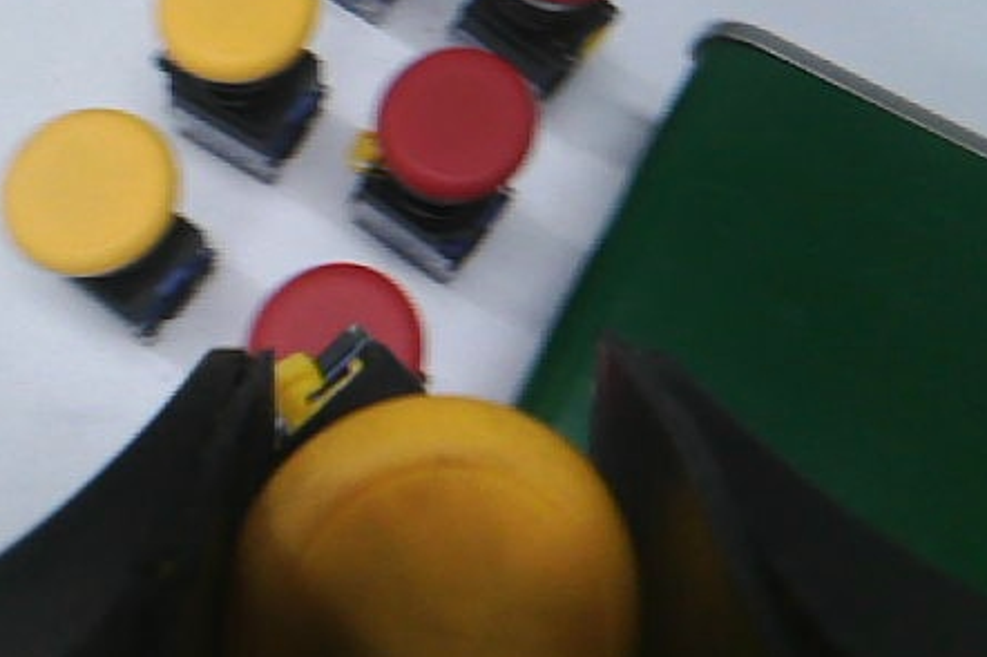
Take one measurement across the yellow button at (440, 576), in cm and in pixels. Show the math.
Real span ~ 3.7 cm
Opposite edges: (237, 576), (635, 576)
Span in pixels = 635 - 237 = 398 px
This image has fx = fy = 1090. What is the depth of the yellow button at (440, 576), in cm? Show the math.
Distance = focal length * real span / span in pixels = 1090 * 3.7 / 398 = 10.1 cm
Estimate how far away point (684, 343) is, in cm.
24.4
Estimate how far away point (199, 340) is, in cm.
30.7
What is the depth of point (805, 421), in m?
0.240
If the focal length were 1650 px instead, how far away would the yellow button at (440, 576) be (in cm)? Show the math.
Distance = focal length * real span / span in pixels = 1650 * 3.7 / 398 = 15.3 cm
